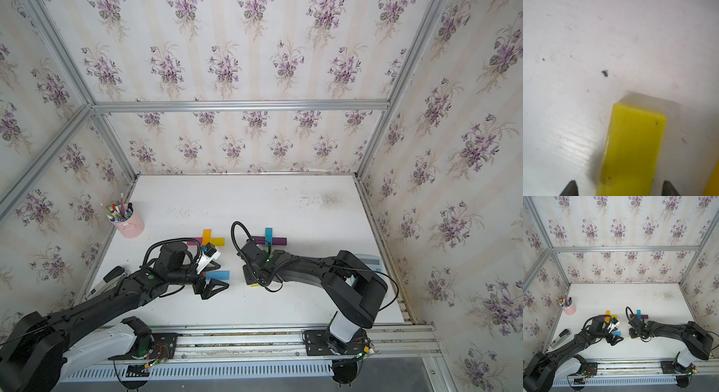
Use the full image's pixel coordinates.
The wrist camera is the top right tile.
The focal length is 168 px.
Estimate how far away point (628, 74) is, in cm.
10.0
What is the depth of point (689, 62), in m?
0.095
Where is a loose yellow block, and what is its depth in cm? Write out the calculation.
Location: (632, 153)
Edges: (600, 173), (652, 183)
Size in the image = √((652 - 600)² + (183 - 173)²) = 53 px
Physical size ≈ 2.9 cm
Distance = focal length · physical size / size in the image = 168 · 2.9 / 53 = 9.2 cm
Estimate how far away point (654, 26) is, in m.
0.095
